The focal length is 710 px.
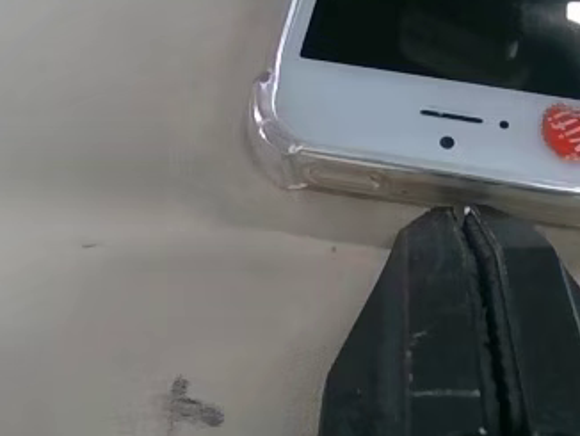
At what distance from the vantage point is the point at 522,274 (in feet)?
0.233

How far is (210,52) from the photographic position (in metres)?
0.122

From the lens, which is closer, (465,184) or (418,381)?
(418,381)

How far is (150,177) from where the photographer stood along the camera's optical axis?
113 mm

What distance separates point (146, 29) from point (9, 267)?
46 mm

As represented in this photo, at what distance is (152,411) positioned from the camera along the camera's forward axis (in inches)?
3.80

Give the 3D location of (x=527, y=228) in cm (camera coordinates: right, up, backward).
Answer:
(2.8, -0.1, -8.1)

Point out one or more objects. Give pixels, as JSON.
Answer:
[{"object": "clear plastic phone case", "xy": [292, 161]}]

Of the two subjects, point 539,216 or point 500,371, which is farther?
point 539,216

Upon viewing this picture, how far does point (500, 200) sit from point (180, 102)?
0.178 ft

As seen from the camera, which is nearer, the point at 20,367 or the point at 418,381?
the point at 418,381

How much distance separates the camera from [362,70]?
10.7 cm

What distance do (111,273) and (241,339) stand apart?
2.2 centimetres

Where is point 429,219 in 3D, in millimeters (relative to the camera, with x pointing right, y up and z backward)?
(18, 0, -87)

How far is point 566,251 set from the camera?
0.328 ft

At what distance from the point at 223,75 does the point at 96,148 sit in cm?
2.3

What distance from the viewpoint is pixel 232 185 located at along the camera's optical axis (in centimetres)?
11.1

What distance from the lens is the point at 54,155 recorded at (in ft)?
0.381
